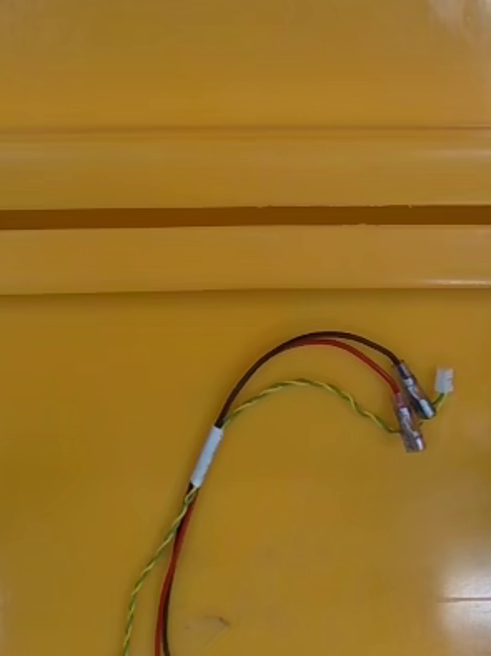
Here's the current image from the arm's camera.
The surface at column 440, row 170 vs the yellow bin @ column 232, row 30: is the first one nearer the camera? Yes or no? Yes
